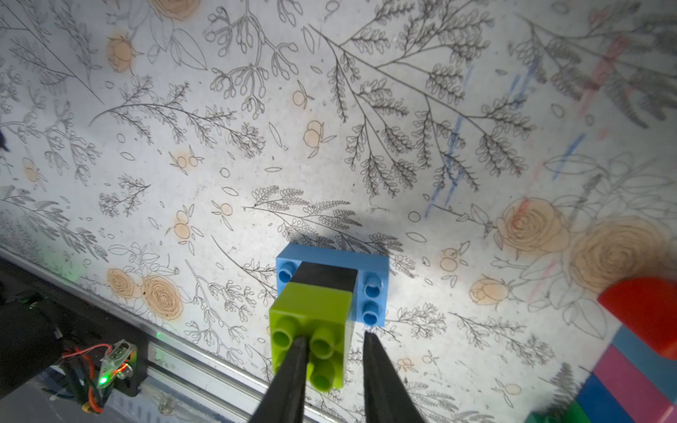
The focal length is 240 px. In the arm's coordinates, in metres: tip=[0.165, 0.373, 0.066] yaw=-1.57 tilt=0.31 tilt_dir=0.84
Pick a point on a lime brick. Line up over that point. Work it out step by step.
Lime brick: at (312, 304)
Going straight down, the gripper lands at: (336, 346)
Gap right in the picture ≈ -0.011 m
Gap up in the picture ≈ 0.012 m
Picture right, in the arm's axes = (cos(yaw), sin(yaw)) = (cos(-1.57), sin(-1.57)) = (0.001, -1.000)
Picture up, in the arm's axes = (-sin(yaw), cos(yaw)) = (1.000, 0.001)
Move = gap right * picture right + gap up * picture up = -0.011 * (0.001, -1.000) + 0.012 * (1.000, 0.001) = (0.012, 0.011) m
New position = tip + move = (0.165, 0.373) + (0.012, 0.011) = (0.177, 0.384) m
Distance to move = sqrt(0.012^2 + 0.011^2) = 0.016 m
Lined up already (within 0.02 m)? 0.016 < 0.02, so yes
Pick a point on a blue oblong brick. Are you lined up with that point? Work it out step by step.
Blue oblong brick: at (331, 256)
Going straight down, the gripper lands at: (336, 346)
Gap right in the picture ≈ -0.013 m
Gap up in the picture ≈ 0.015 m
Picture right, in the arm's axes = (cos(yaw), sin(yaw)) = (cos(-1.57), sin(-1.57)) = (0.001, -1.000)
Picture up, in the arm's axes = (-sin(yaw), cos(yaw)) = (1.000, 0.001)
Move = gap right * picture right + gap up * picture up = -0.013 * (0.001, -1.000) + 0.015 * (1.000, 0.001) = (0.015, 0.013) m
New position = tip + move = (0.165, 0.373) + (0.015, 0.013) = (0.180, 0.386) m
Distance to move = sqrt(0.015^2 + 0.013^2) = 0.01985 m
Lined up (within 0.02 m)? 0.01985 < 0.02, so yes
